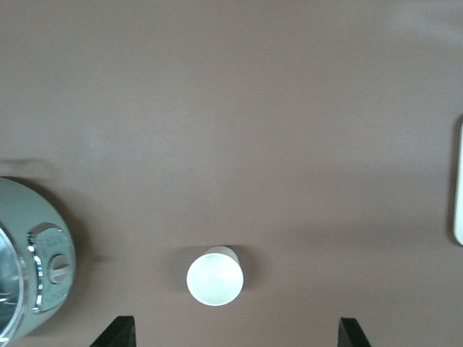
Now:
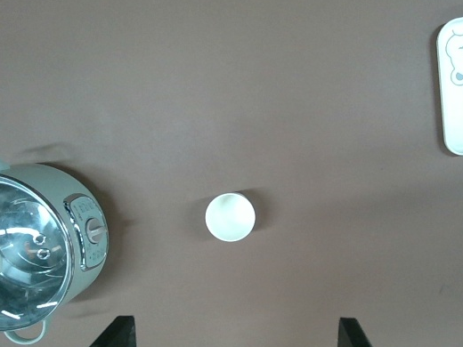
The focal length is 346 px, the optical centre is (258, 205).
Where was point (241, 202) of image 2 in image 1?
[229, 265]
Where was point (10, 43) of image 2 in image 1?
[4, 41]
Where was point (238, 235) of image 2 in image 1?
[220, 300]
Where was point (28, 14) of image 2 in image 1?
[32, 15]
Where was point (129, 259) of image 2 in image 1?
[93, 298]
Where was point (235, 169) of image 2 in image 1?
[229, 221]
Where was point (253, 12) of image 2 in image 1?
[277, 61]
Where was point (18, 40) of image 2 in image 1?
[14, 40]
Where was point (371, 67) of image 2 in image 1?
[391, 140]
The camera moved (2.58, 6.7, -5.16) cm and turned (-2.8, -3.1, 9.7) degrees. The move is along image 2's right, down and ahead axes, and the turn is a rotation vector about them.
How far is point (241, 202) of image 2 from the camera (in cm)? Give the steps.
Match in image 1: (229, 265)
Lens distortion: small
Corrected for the turn = (229, 265) rotated by (2.8, 3.1, -9.7) degrees = (257, 250)
Parallax in y = 250 - 202 = 48 px
Pixels from centre = 250 - 205 = 45 px
Depth = (focal length * move down - pixels from centre * move ahead) / parallax = (346 * 6.7 - 45 * (-5.16)) / 48 = (2318.2 - (-232.2)) / 48 = 2550.4 / 48 = 53.1 cm
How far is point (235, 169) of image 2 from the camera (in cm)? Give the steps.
Match in image 1: (229, 221)
Lens distortion: small
Corrected for the turn = (229, 221) rotated by (2.8, 3.1, -9.7) degrees = (249, 207)
Parallax in y = 207 - 169 = 38 px
Pixels from centre = 207 - 205 = 2 px
Depth = (focal length * move down - pixels from centre * move ahead) / parallax = (346 * 6.7 - 2 * (-5.16)) / 38 = (2318.2 - (-10.32)) / 38 = 2328.52 / 38 = 61.3 cm
